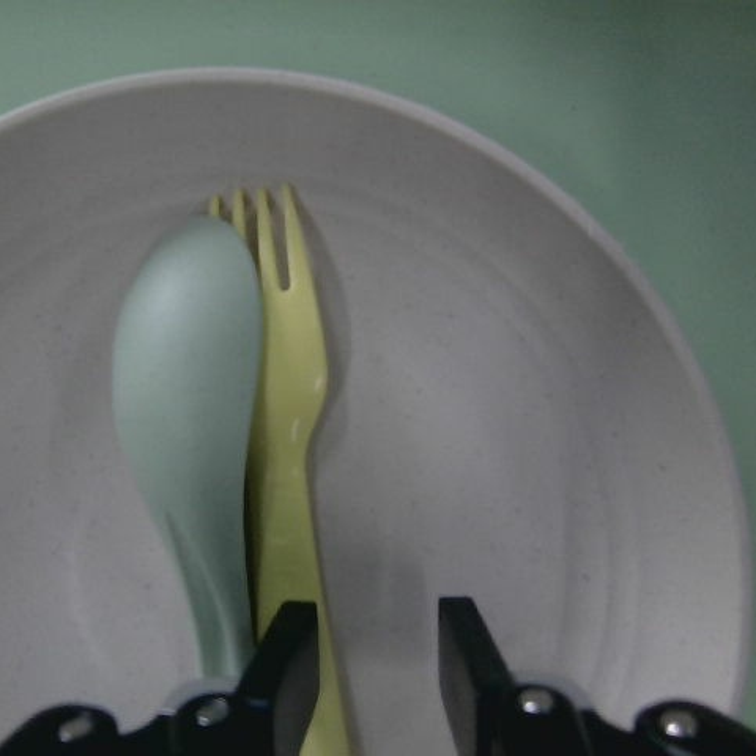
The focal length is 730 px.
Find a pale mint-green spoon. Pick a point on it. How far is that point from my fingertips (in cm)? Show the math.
Where the fingertips would meet: at (371, 643), depth ≈ 16.0 cm
Pale mint-green spoon: at (189, 323), depth ≈ 15.0 cm
Ahead = object depth - fingertip depth = 15.0 - 16.0 = -1.0 cm
Right of the fingertips ≈ -3.8 cm
Down from the fingertips ≈ -6.9 cm
Distance = √(ahead² + right² + down²) = √((-1.0)² + (-3.8)² + (-6.9)²) = 7.9 cm
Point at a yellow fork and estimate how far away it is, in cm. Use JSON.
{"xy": [293, 370], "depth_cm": 16.0}
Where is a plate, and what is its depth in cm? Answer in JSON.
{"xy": [522, 455], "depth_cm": 16.5}
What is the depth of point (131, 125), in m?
0.149
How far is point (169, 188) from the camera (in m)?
0.159
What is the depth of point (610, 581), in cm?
16.3
